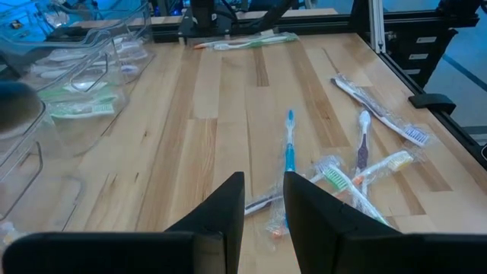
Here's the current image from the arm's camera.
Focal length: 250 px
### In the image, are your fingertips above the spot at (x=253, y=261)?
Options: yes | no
yes

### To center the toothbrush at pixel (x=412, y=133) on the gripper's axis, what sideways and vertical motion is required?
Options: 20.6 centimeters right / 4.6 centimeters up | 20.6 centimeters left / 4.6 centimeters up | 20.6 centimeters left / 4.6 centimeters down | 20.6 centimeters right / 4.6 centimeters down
20.6 centimeters right / 4.6 centimeters down

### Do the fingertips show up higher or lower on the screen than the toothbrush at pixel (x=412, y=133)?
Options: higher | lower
lower

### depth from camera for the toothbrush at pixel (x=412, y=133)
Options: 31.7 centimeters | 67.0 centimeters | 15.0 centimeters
31.7 centimeters

